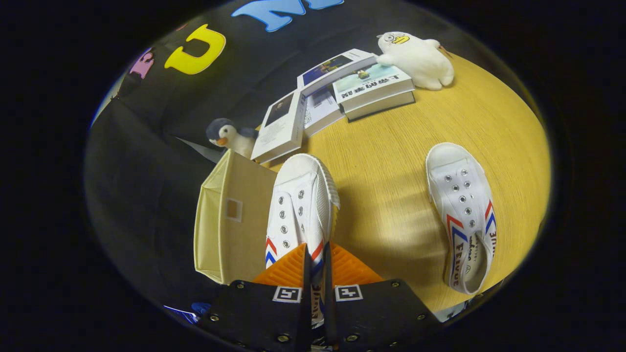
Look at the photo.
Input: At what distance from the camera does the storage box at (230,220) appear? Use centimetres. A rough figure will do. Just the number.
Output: 21
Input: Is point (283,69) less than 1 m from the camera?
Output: yes
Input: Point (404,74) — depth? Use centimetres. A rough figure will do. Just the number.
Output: 22
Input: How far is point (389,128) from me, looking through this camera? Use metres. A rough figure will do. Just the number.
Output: 0.28
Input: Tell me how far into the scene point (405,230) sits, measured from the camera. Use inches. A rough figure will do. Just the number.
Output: 8
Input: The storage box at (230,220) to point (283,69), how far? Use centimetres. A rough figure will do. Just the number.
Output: 70
